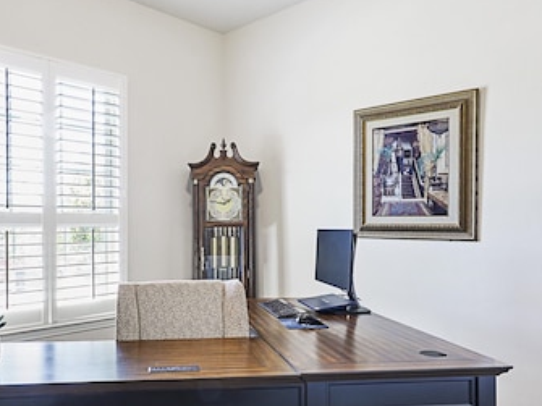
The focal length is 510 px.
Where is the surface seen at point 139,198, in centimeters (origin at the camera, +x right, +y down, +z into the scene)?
(-103, -4, 390)

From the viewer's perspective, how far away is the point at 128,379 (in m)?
1.50

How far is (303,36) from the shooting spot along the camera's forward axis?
13.4 ft

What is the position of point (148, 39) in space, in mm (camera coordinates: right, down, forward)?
(-984, -1286, 4010)

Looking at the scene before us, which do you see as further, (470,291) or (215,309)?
(470,291)

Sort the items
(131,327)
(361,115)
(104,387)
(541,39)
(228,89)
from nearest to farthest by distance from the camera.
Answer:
(104,387)
(131,327)
(541,39)
(361,115)
(228,89)

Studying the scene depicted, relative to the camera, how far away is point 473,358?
186 centimetres

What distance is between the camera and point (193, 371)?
1609mm

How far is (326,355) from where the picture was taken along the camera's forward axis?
1842 millimetres

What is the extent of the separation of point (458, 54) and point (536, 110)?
1.90 ft

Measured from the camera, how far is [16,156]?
3.09 m

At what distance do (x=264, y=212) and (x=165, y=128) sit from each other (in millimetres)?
1063

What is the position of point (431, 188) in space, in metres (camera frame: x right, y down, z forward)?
(0.97, -0.08, 3.36)

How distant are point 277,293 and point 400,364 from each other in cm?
249

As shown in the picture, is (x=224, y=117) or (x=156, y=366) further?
(x=224, y=117)

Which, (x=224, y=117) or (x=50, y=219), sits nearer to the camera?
(x=50, y=219)

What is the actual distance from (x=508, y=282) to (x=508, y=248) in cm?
19

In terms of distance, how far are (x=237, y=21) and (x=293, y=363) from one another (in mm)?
3395

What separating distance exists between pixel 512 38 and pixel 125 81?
2.53 m

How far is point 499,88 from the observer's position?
124 inches

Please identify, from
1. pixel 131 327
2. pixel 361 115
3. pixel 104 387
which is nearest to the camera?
pixel 104 387

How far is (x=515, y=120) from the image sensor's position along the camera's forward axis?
3.08 meters

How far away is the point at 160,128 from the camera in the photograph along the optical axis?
161 inches
